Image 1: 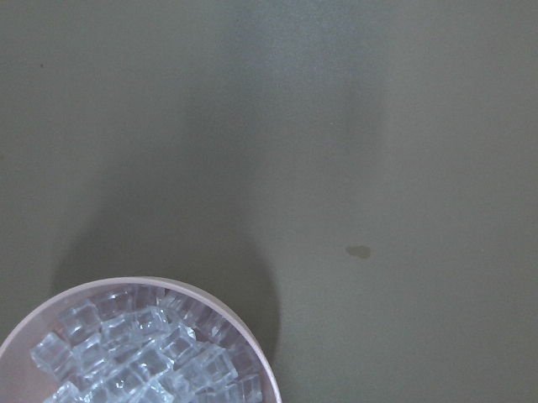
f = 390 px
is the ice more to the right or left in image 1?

left

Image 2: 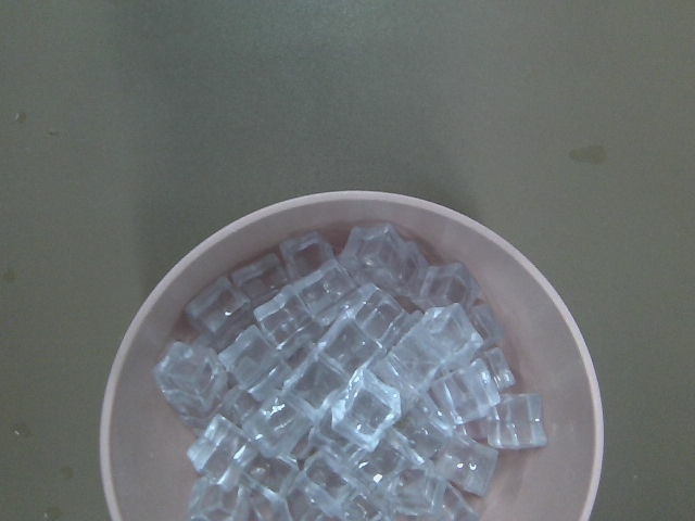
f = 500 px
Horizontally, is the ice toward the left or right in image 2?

right

